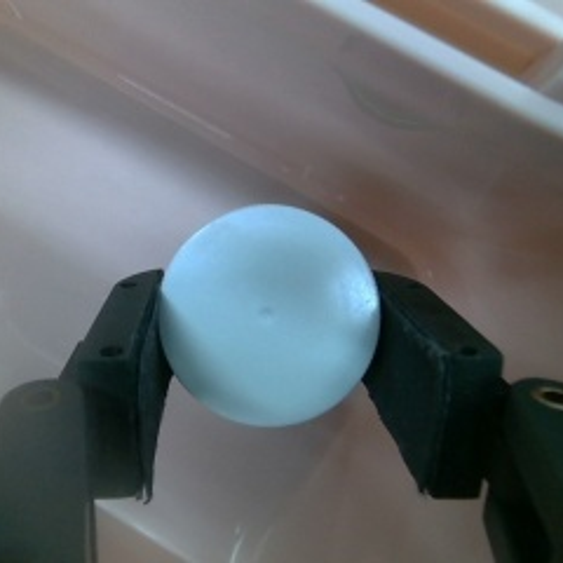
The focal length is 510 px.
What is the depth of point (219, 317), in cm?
8.4
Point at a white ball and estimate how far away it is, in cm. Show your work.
Pixel: (270, 299)
Edge pixels: (269, 205), (269, 425)
Size in pixels = 425 - 205 = 220 px
Physical size ≈ 3.6 cm
Depth = focal length * physical size / size in pixels = 510 * 3.6 / 220 = 8.3 cm
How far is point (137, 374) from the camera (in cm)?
7.3
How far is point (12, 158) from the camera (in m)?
0.195
